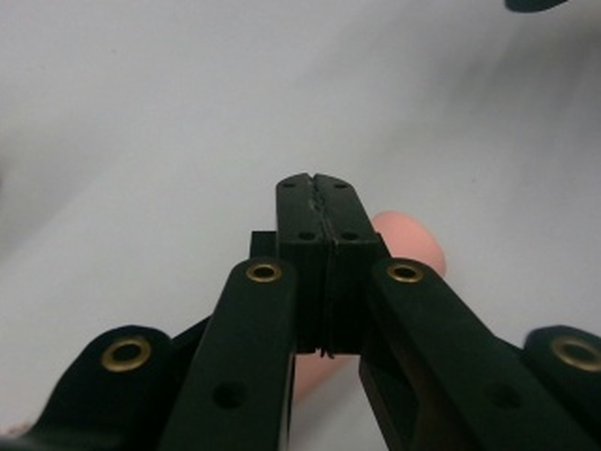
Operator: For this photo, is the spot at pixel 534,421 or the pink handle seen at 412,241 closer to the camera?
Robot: Closer: the spot at pixel 534,421
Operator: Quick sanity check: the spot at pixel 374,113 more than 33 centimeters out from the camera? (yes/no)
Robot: no
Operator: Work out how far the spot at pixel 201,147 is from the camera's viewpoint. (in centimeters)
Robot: 19.6 centimeters.
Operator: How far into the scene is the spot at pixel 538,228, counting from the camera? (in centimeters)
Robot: The camera is 16.6 centimeters from the spot at pixel 538,228.
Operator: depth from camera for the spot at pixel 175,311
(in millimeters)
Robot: Its depth is about 147 millimeters.
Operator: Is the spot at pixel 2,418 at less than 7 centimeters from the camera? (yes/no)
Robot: no
